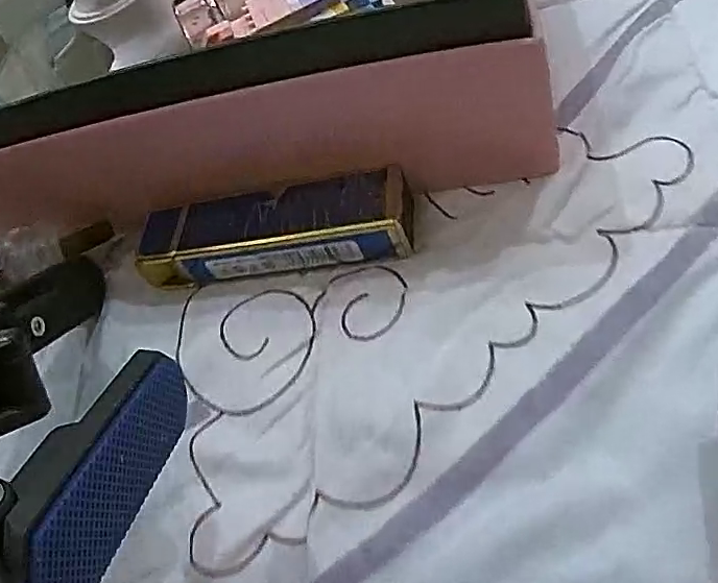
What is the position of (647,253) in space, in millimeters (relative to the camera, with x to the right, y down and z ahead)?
(66, -7, 139)

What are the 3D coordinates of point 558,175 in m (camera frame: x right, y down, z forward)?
(0.051, -0.029, 0.158)

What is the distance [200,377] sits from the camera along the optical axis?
0.538ft

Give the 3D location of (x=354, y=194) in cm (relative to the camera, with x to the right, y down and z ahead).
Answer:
(-0.1, -2.4, 16.1)

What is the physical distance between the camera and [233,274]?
176mm

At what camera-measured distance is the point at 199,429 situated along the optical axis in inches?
6.17

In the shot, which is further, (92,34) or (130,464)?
(92,34)

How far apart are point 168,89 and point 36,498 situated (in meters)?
0.104

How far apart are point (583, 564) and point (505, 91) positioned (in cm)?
10.4

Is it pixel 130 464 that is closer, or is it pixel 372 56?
pixel 130 464

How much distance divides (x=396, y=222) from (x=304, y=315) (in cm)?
3.3

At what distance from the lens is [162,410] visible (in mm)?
110

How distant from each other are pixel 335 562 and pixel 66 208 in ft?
0.440

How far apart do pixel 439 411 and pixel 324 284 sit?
47mm

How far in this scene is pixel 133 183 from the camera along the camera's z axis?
0.177m

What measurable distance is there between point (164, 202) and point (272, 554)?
10.4cm

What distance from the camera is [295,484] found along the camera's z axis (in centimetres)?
14.1

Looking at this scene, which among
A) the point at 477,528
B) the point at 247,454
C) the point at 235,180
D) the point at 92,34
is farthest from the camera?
the point at 92,34

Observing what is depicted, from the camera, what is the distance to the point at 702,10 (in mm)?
168

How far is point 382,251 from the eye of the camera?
16.2 cm

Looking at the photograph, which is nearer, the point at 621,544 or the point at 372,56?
the point at 621,544

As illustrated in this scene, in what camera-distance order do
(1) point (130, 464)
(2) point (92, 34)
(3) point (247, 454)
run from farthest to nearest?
(2) point (92, 34)
(3) point (247, 454)
(1) point (130, 464)

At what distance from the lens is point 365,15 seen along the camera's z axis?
126mm
